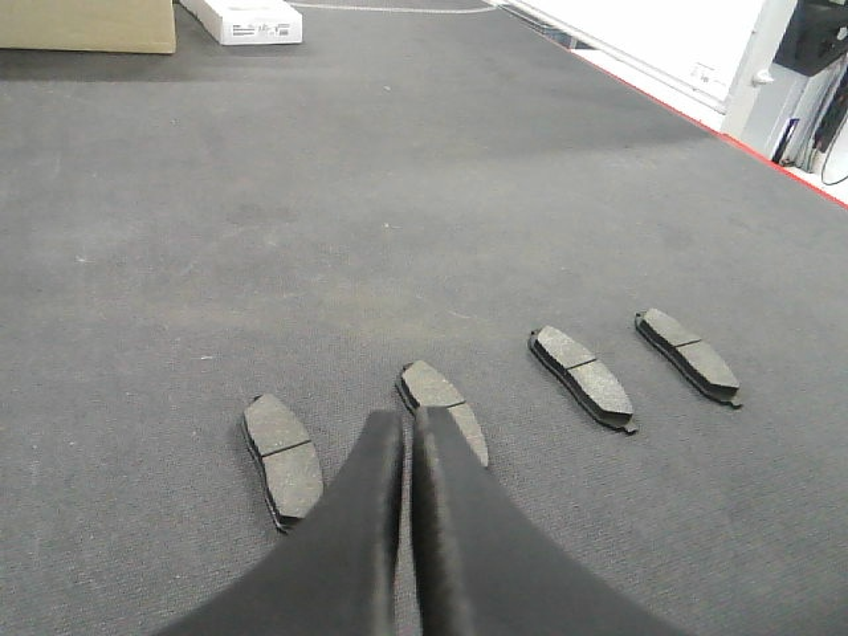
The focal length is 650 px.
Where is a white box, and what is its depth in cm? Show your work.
Pixel: (281, 20)
Endpoints: (200, 22), (301, 22)
Span in pixels = 301 - 200 = 101 px
Real span ≈ 17.0 cm
Depth = focal length · real span / span in pixels = 650 · 17.0 / 101 = 109.4 cm
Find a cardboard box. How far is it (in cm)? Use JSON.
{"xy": [66, 25], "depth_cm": 91.8}
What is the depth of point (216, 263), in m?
0.570
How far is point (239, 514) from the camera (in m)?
0.376
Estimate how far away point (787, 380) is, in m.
0.542
